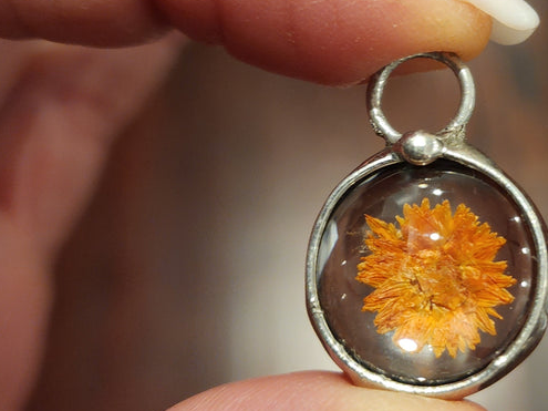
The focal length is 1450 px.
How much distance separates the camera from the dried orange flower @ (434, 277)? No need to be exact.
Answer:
0.11 metres
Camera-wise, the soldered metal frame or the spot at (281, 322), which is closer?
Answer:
The soldered metal frame
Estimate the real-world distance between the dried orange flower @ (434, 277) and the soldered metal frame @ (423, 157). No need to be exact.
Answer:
0.01 metres
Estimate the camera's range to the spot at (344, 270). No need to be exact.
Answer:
0.11 metres
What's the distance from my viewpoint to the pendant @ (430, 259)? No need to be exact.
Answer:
0.11 metres
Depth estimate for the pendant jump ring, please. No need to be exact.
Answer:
0.12 metres
